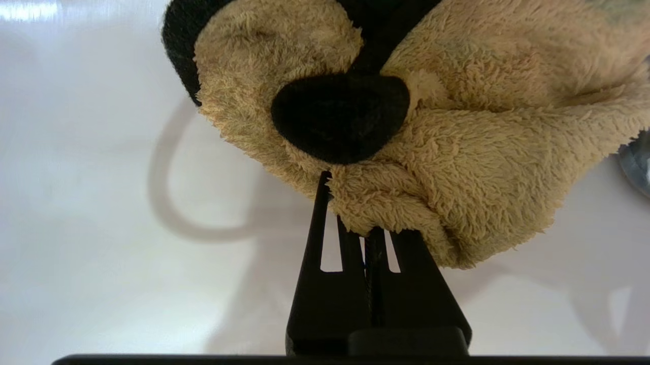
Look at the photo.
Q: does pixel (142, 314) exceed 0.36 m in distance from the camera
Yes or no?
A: No
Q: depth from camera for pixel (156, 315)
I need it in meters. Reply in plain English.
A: Roughly 0.186 m from the viewpoint.
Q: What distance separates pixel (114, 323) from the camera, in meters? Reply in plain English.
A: Looks like 0.186 m.
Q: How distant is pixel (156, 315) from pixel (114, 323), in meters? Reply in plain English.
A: About 0.025 m.
